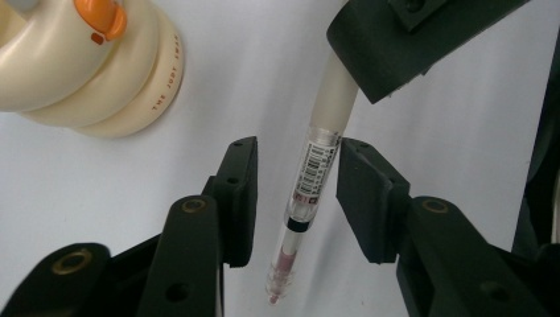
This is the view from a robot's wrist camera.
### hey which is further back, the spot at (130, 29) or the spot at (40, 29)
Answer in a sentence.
Of the pair the spot at (130, 29) and the spot at (40, 29), the one farther out is the spot at (130, 29).

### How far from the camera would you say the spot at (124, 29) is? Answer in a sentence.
From the viewpoint of this photo, the spot at (124, 29) is 13.1 centimeters away.

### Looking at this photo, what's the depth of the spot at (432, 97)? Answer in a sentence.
Seen from the camera, the spot at (432, 97) lies at a depth of 18.3 centimeters.

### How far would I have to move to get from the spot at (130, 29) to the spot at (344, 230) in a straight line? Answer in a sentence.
A straight line from the spot at (130, 29) to the spot at (344, 230) would be 16.5 centimeters long.

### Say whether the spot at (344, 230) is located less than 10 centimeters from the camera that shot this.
No.

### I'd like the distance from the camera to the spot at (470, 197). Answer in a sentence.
Looking through the camera, the spot at (470, 197) is about 17.4 centimeters away.

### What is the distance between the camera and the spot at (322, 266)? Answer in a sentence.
The distance between the camera and the spot at (322, 266) comes out to 18.0 centimeters.

